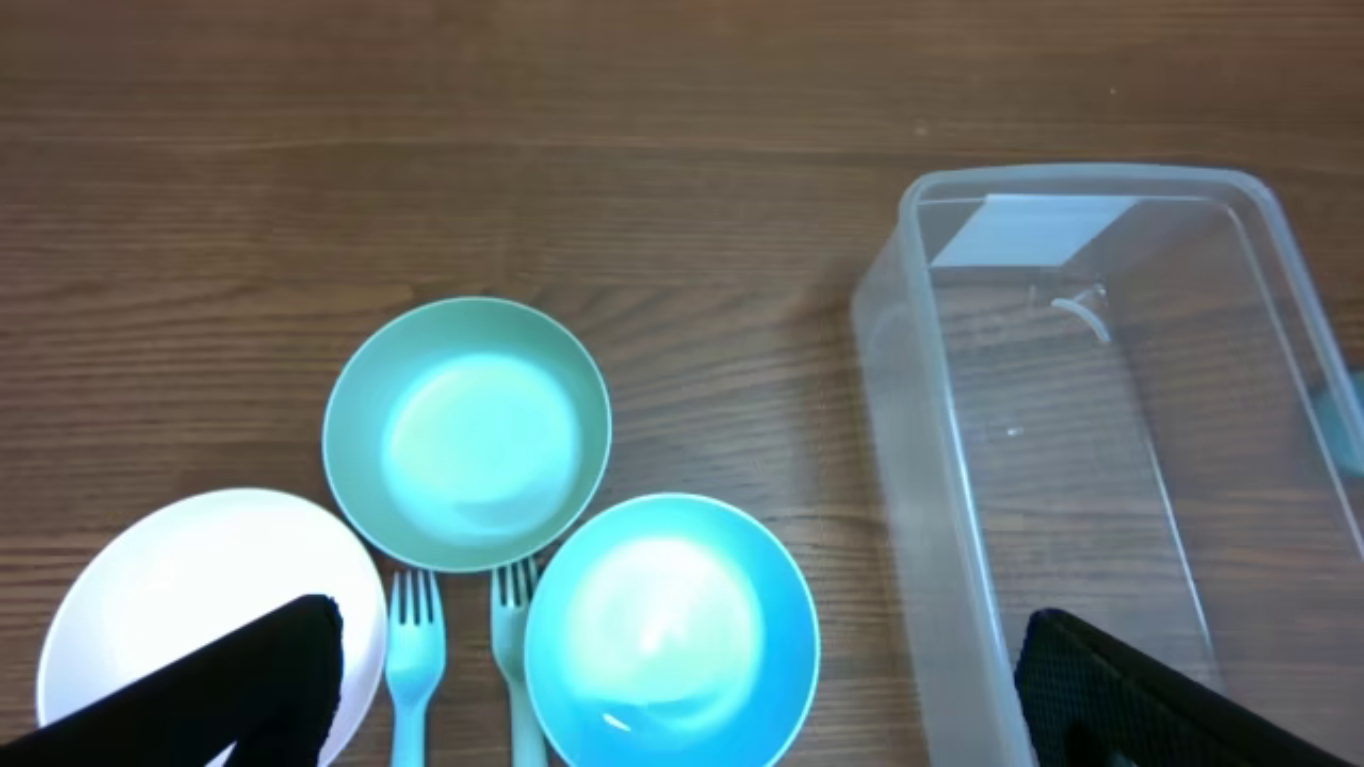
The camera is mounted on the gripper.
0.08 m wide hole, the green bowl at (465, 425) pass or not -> nope
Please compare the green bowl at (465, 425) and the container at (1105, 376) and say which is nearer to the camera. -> green bowl
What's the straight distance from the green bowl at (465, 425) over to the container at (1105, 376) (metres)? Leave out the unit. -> 0.353
